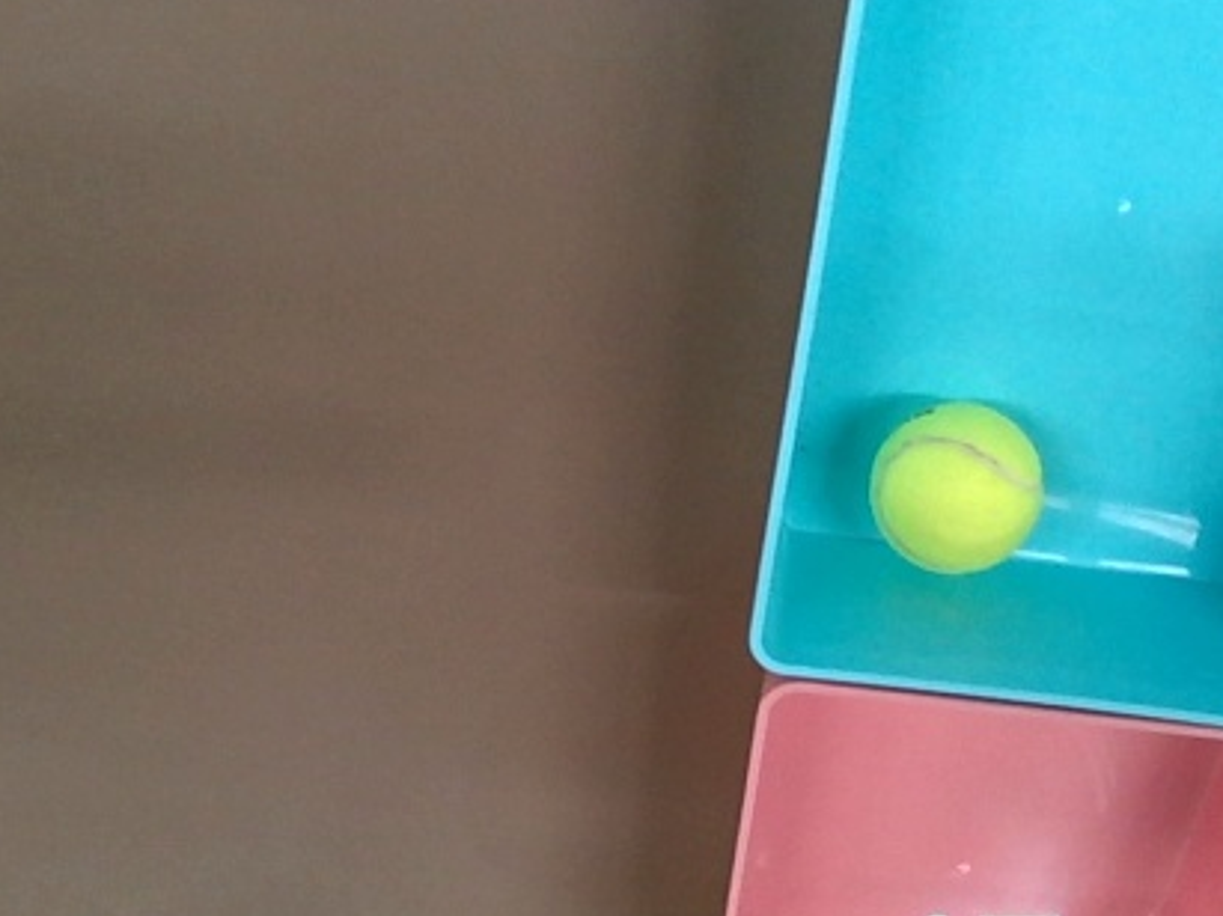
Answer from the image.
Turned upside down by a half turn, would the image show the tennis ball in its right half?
no

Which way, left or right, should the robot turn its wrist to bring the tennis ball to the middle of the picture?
right

